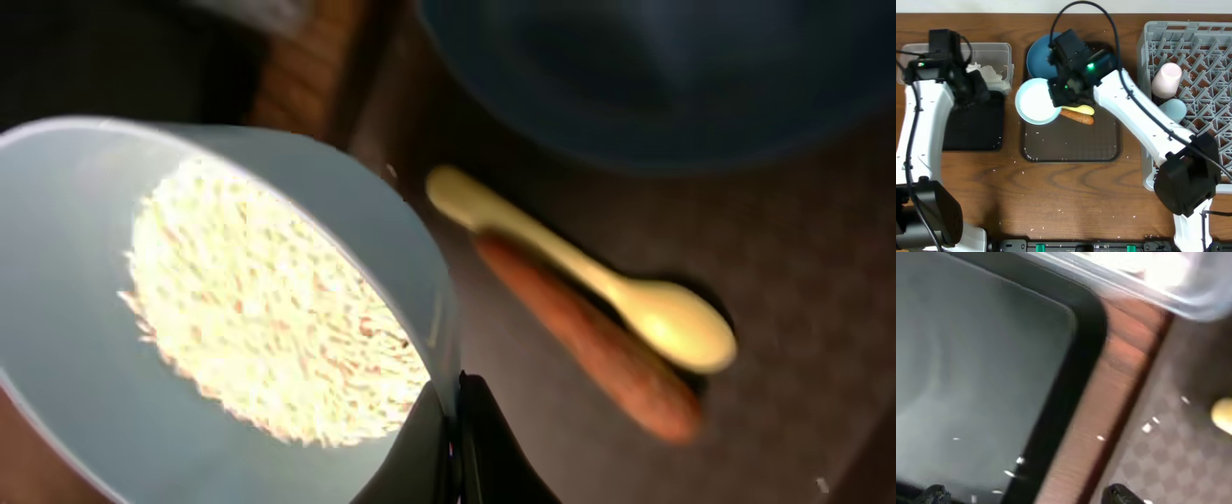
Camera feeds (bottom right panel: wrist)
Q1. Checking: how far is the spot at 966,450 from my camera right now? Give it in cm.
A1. 24.4 cm.

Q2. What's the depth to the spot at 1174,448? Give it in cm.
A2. 28.1 cm.

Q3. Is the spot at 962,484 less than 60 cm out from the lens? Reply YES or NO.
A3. YES.

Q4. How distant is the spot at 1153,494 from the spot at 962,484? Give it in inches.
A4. 5.7 in.

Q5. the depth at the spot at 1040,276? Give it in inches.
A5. 9.0 in.

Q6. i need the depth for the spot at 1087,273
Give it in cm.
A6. 20.9 cm.

